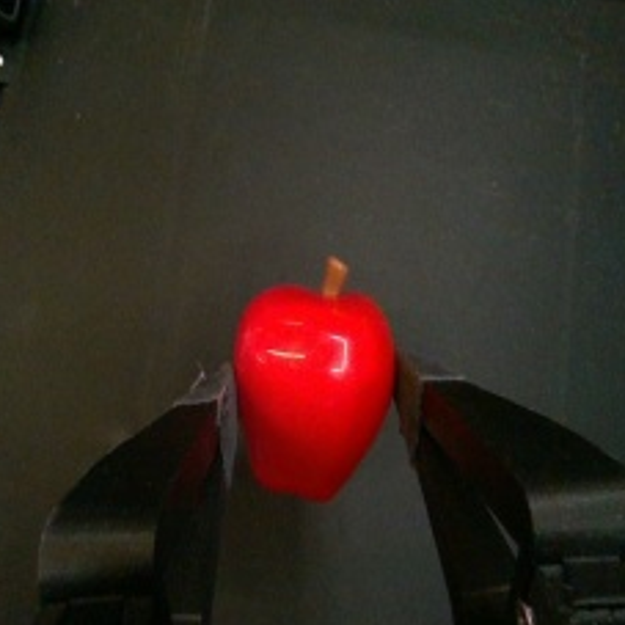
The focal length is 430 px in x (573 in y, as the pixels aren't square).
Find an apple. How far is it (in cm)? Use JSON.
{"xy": [315, 373], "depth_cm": 12.1}
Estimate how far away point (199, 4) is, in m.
0.285
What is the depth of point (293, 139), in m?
0.267
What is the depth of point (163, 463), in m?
0.086
